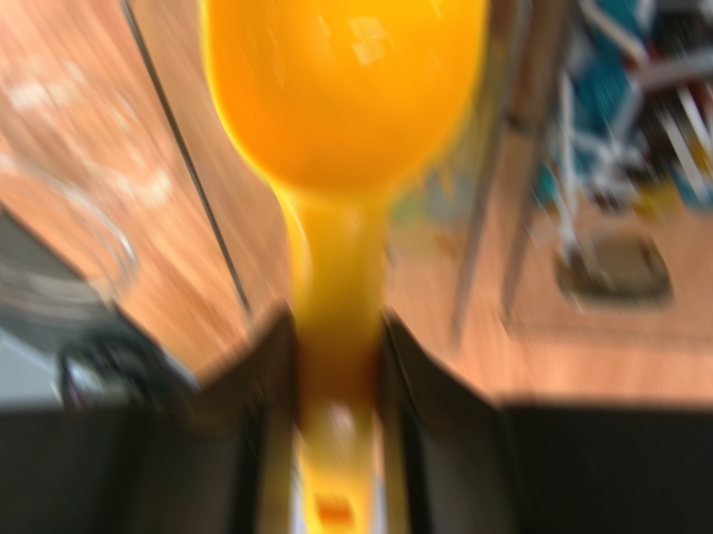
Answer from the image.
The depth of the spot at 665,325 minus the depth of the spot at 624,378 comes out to -5.1 cm.
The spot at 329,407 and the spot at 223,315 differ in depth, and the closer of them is the spot at 329,407.
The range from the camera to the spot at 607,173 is 16.0 cm.
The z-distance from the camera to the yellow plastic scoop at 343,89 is 10.6 cm.
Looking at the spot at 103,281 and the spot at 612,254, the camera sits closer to the spot at 612,254.
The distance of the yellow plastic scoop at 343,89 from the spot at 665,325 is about 23.8 cm.
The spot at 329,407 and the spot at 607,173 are 11.9 cm apart.
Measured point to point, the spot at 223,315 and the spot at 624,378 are 26.1 cm apart.
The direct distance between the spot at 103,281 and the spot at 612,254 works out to 27.5 cm.
